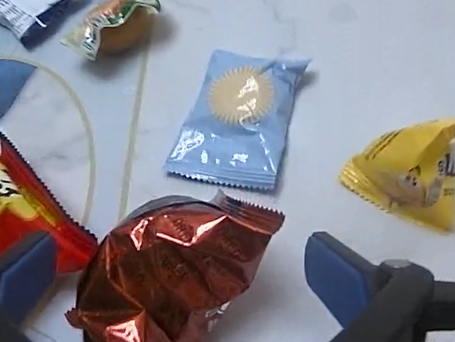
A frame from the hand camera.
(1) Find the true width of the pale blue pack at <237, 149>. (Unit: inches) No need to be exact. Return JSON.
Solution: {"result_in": 2}
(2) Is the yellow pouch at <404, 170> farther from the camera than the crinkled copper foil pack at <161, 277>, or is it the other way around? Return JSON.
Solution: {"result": "yellow pouch"}
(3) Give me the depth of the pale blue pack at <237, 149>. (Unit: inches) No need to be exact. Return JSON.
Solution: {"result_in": 10}
